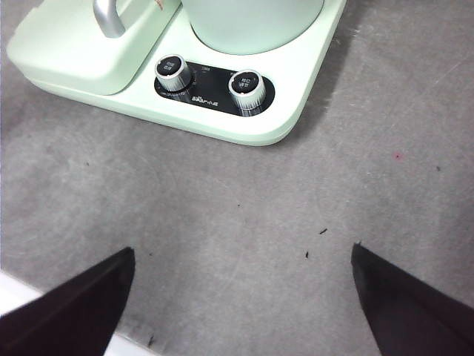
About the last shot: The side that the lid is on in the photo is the left.
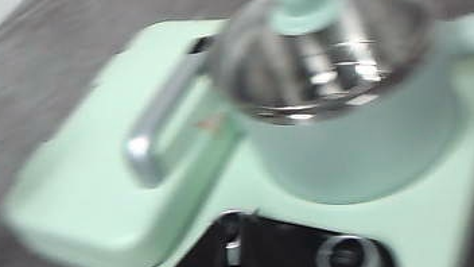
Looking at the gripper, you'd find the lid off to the right in this shot.
